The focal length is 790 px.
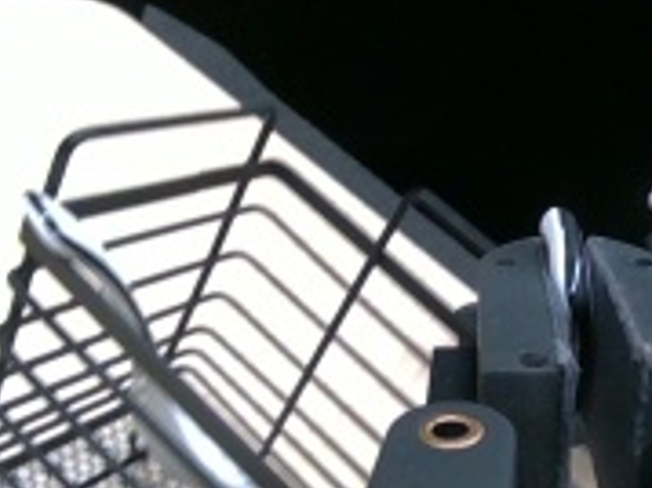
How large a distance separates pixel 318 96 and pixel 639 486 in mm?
1519

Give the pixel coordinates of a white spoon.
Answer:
(559, 253)

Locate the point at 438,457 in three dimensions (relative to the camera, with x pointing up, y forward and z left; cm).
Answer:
(-1.8, 6.6, -0.9)

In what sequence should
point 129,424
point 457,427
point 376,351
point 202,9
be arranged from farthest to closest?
point 202,9
point 376,351
point 129,424
point 457,427

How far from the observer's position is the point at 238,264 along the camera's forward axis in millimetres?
409

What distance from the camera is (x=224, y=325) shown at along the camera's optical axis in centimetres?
37.1

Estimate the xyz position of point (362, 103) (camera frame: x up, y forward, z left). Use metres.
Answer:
(0.261, 1.497, -0.073)

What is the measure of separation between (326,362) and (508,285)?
28.6cm

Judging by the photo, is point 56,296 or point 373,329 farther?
point 373,329

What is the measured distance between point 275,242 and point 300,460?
14.1 centimetres

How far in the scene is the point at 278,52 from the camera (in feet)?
5.234

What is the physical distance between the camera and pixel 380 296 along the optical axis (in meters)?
0.431

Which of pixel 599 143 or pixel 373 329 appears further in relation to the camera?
pixel 599 143

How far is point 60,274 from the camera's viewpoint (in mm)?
174

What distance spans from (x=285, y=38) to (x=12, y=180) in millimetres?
1230

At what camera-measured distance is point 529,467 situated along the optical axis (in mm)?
78

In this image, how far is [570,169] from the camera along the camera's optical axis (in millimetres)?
1253

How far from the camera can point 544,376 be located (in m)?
0.076
